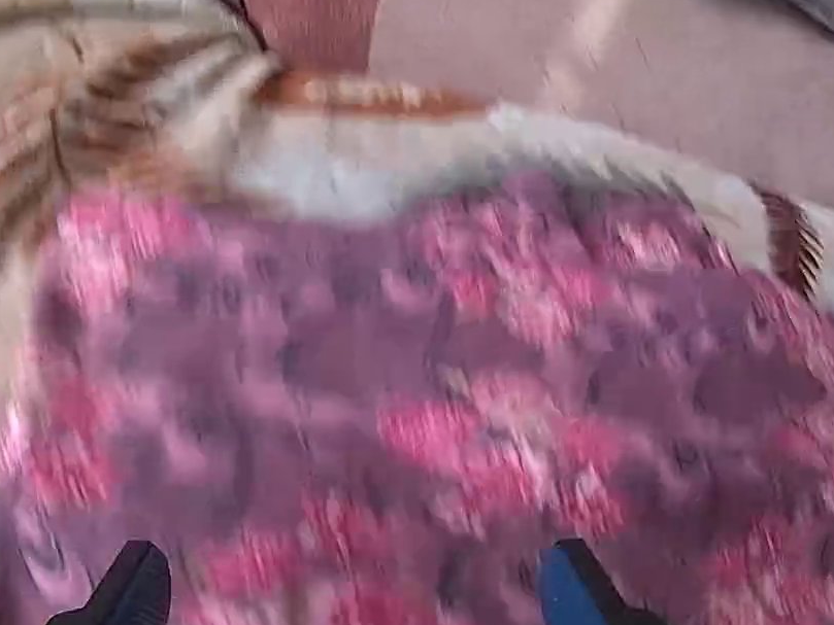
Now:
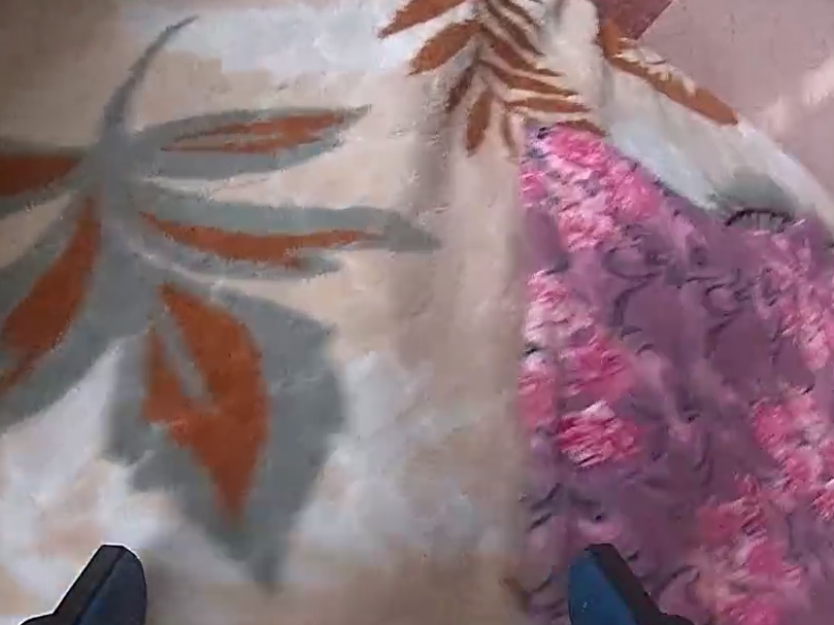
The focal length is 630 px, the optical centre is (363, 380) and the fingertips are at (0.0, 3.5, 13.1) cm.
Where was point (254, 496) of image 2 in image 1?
out of view
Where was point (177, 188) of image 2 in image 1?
out of view
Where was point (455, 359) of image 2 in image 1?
out of view
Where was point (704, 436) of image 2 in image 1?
[238, 456]
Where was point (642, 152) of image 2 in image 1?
[283, 185]
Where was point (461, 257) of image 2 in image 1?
out of view
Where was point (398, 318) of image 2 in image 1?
out of view
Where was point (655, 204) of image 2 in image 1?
[191, 237]
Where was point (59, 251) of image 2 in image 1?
out of view
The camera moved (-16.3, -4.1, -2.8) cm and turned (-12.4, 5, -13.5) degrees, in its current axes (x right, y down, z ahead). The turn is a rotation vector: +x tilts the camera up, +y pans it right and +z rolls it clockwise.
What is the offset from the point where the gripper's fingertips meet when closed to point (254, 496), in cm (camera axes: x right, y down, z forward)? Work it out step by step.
Same point in image 1: out of view, so can't triangulate
Estimated depth ~ 13.3 cm
Right of the camera = (x - centre x) * depth / focal length = (254 - 363) * 13.3 / 630 = -2.3 cm
Down from the camera = (y - centre y) * depth / focal length = (496 - 380) * 13.3 / 630 = 2.4 cm
Offset = (right, down, depth) - fingertips = (-2.3, 2.4, 13.3) - (0.0, 3.5, 13.1) = (-2.3, -1.1, 0.2) cm
Would the fingertips close on that exact spot? maybe
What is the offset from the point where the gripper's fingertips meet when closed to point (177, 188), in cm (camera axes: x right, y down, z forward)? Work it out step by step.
Same point in image 1: out of view, so can't triangulate
Estimated depth ~ 15.5 cm
Right of the camera ~ -4.9 cm
Down from the camera ~ -5.0 cm
Offset = (right, down, depth) - fingertips = (-4.9, -5.0, 15.5) - (0.0, 3.5, 13.1) = (-4.9, -8.5, 2.4) cm
Would the fingertips close on that exact spot? no
